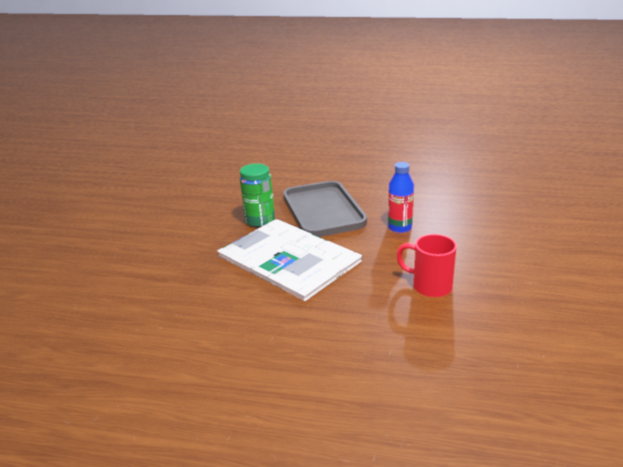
Prompt: Is the tray at [324, 208] or is the book at [290, 258] the farther one from the camera?
Response: The tray.

Prompt: What's the 3D distance the book at [290, 258] to the tray at [324, 208]?
Response: 9.1 inches.

Prompt: distance camera the jar at [257, 195]
Response: 45.9 inches.

Prompt: At what distance from the camera does the spot at [329, 212] appear?
Response: 49.1 inches.

Prompt: need distance the bottle at [400, 199] to the jar at [257, 195]
Response: 12.0 inches.

